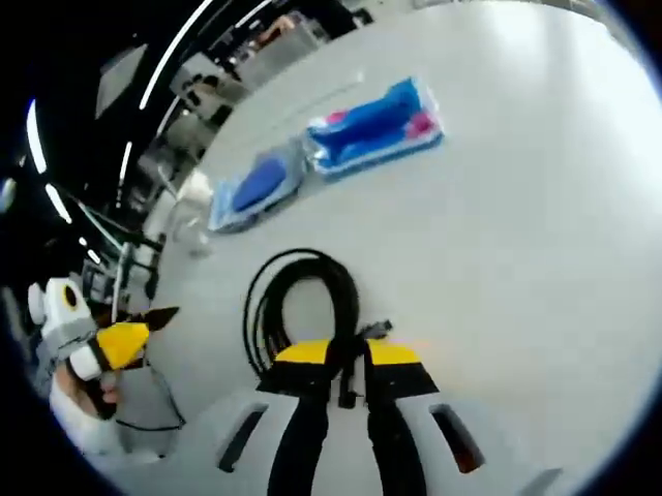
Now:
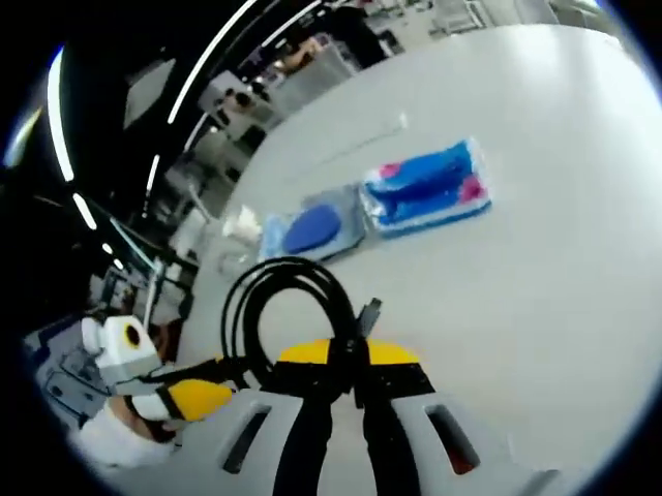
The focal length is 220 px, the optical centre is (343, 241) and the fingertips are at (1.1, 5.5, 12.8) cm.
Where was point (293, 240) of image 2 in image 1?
[241, 197]
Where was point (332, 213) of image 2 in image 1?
[278, 166]
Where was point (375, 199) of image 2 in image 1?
[318, 143]
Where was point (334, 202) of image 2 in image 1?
[281, 154]
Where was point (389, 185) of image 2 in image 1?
[332, 128]
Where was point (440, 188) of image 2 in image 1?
[386, 127]
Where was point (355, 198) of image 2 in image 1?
[298, 147]
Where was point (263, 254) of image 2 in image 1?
[214, 217]
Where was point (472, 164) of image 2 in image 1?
[420, 100]
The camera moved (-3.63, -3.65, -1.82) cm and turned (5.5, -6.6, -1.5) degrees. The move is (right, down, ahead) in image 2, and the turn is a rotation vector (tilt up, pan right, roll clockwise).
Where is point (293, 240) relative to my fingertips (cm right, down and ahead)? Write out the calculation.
In image 1: (241, 197)
Lens distortion: too large to triangulate
Depth: about 33.1 cm
Right of the camera: about -7.7 cm
Down from the camera: about -0.3 cm
From the fingertips = (right, down, depth) - fingertips = (-7.7, -0.3, 33.1) - (1.1, 5.5, 12.8) = (-8.8, -5.8, 20.3) cm
If I closed now, would that point be between the fingertips? no
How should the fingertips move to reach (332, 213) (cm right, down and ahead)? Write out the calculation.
In image 1: (278, 166)
Lens distortion: too large to triangulate
Depth: about 30.2 cm
Right of the camera: about -1.5 cm
Down from the camera: about -4.0 cm
From the fingertips = (right, down, depth) - fingertips = (-1.5, -4.0, 30.2) - (1.1, 5.5, 12.8) = (-2.6, -9.5, 17.4) cm
If I closed now, would that point be between the fingertips? no
